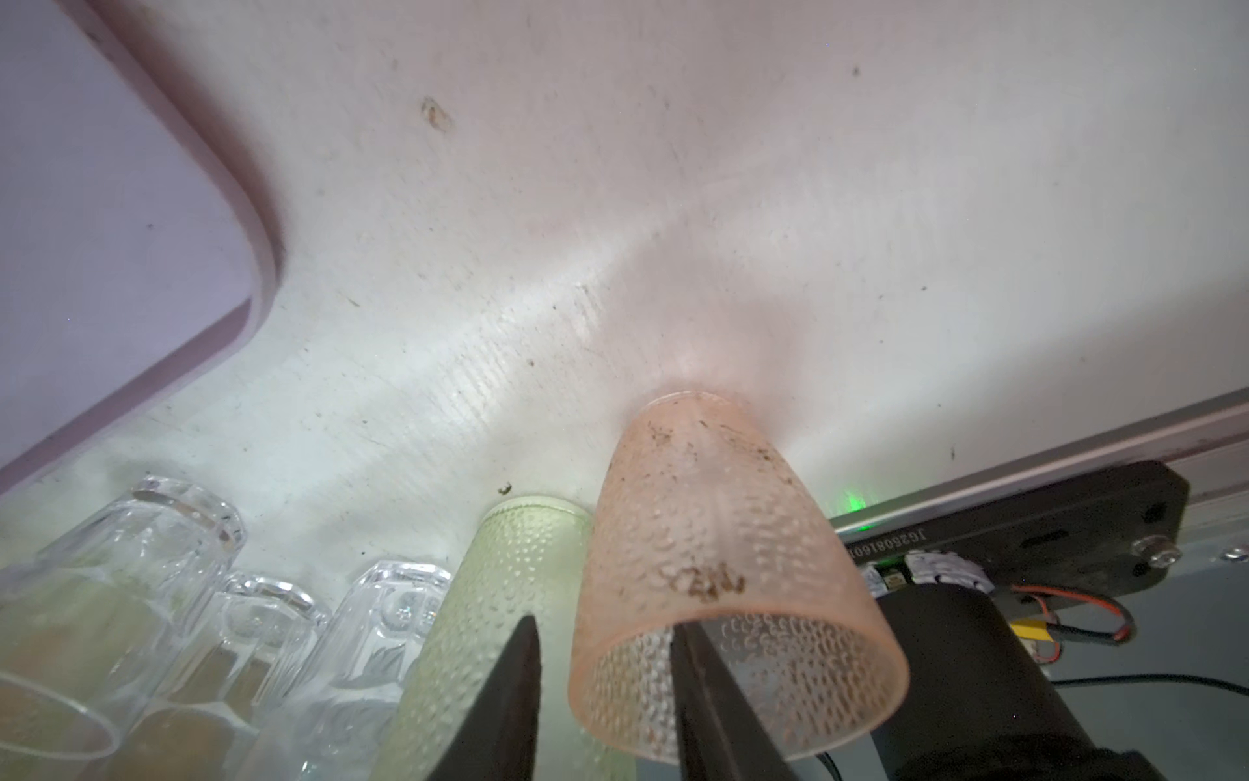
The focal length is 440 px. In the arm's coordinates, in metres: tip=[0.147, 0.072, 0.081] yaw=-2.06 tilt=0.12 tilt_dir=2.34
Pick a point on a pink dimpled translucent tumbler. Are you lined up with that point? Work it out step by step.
Pink dimpled translucent tumbler: at (717, 546)
Where the gripper would land: (616, 416)
Gap right in the picture ≈ 0.023 m
Gap up in the picture ≈ 0.018 m, ignoring height (the point only appears below the landing spot because of the viewpoint)
Picture right, in the arm's axes = (cos(yaw), sin(yaw)) = (cos(-2.06), sin(-2.06)) = (-0.470, -0.883)
Picture up, in the arm's axes = (-sin(yaw), cos(yaw)) = (0.883, -0.470)
Move = gap right * picture right + gap up * picture up = 0.023 * (-0.470, -0.883) + 0.018 * (0.883, -0.470) = (0.005, -0.029) m
Goal = tip + move = (0.147, 0.072) + (0.005, -0.029) = (0.152, 0.043) m
Distance to move = sqrt(0.005^2 + (-0.029)^2) = 0.029 m
Lined up (within 0.02 m)? 0.029 >= 0.02, so no
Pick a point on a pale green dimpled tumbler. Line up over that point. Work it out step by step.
Pale green dimpled tumbler: at (518, 576)
Where the gripper would land: (616, 416)
Gap right in the picture ≈ -0.033 m
Gap up in the picture ≈ -0.037 m
Picture right, in the arm's axes = (cos(yaw), sin(yaw)) = (cos(-2.06), sin(-2.06)) = (-0.470, -0.883)
Picture up, in the arm's axes = (-sin(yaw), cos(yaw)) = (0.883, -0.470)
Move = gap right * picture right + gap up * picture up = -0.033 * (-0.470, -0.883) + (-0.037) * (0.883, -0.470) = (-0.017, 0.047) m
Goal = tip + move = (0.147, 0.072) + (-0.017, 0.047) = (0.130, 0.119) m
Distance to move = sqrt((-0.017)^2 + 0.047^2) = 0.050 m
Lined up already (within 0.02 m)? 0.050 >= 0.02, so no
